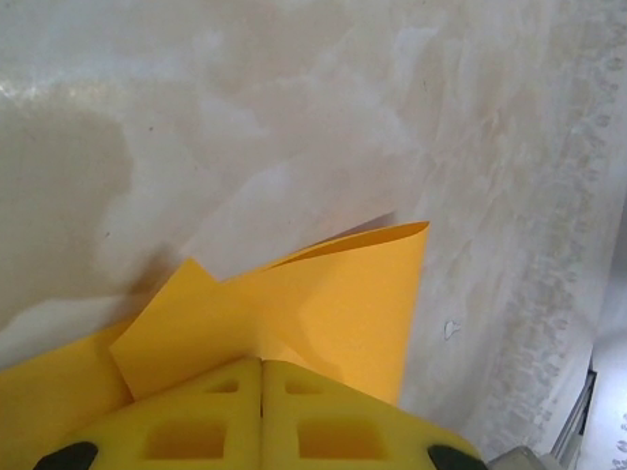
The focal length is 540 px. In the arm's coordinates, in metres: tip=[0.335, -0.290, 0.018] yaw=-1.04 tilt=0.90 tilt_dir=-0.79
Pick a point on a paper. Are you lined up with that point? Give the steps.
Paper: pixel (342, 297)
Spot straight below the gripper: (242, 379)
Gap right in the picture ≈ 0.027 m
Gap up in the picture ≈ 0.007 m
Picture right, in the arm's axes = (cos(yaw), sin(yaw)) = (cos(-1.04), sin(-1.04)) = (0.506, -0.862)
Picture up, in the arm's axes = (-sin(yaw), cos(yaw)) = (0.862, 0.506)
Move = gap right × picture right + gap up × picture up = 0.027 × (0.506, -0.862) + 0.007 × (0.862, 0.506) = (0.020, -0.020) m
Target = tip + move = (0.335, -0.290) + (0.020, -0.020) = (0.355, -0.310) m
Distance to move = √(0.020² + (-0.020)²) = 0.028 m
Lined up (within 0.02 m)? 0.028 ≥ 0.02, so no
